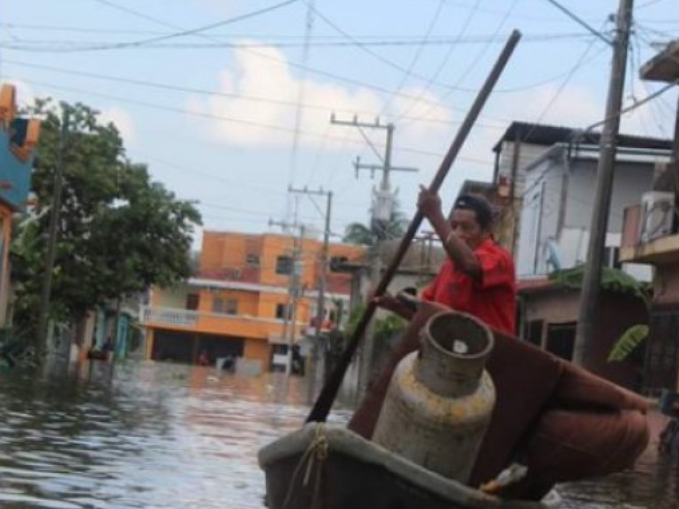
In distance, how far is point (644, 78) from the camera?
27923mm

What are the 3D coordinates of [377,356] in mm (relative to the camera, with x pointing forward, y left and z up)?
(58982, -1486, -3959)

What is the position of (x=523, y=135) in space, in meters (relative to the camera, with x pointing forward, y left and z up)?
(50.40, -6.14, 3.98)

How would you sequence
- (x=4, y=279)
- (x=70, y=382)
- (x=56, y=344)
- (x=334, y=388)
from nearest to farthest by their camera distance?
(x=334, y=388), (x=70, y=382), (x=4, y=279), (x=56, y=344)

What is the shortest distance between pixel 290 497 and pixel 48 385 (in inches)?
818

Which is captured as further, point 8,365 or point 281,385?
point 281,385

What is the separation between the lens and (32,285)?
1946 inches

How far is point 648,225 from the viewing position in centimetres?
2701

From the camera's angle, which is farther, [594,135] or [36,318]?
[36,318]

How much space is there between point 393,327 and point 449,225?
146 ft

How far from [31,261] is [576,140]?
63.6 ft

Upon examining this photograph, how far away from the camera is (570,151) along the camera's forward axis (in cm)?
3888

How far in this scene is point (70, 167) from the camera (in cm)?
4799

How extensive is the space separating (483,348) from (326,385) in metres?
2.00

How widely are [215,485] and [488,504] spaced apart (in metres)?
4.64

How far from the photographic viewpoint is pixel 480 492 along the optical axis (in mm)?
7382

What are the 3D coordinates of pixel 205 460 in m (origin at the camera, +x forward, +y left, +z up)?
(14.05, 1.24, -1.90)

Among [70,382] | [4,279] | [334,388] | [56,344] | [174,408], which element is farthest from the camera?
[56,344]

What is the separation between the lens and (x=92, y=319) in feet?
241

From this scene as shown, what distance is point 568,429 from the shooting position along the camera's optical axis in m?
7.74

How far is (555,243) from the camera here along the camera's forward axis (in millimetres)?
39530

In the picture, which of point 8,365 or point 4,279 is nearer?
point 8,365

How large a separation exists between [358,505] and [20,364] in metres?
32.7
